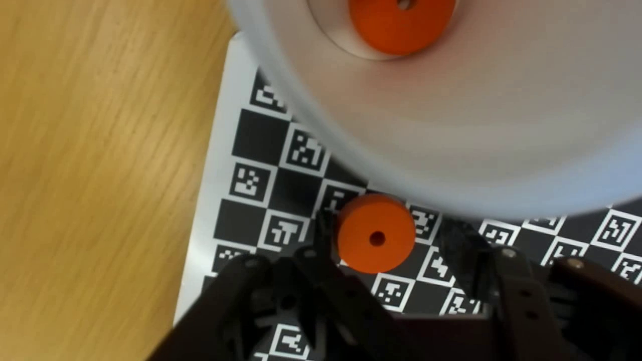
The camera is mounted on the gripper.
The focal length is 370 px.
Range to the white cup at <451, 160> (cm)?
roughly 6.9 cm
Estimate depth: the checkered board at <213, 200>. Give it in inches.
roughly 6.3 in
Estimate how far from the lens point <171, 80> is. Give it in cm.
roughly 14.8 cm
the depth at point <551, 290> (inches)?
roughly 4.5 in
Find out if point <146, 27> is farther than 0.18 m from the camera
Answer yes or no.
no
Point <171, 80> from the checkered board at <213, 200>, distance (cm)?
roughly 5.2 cm
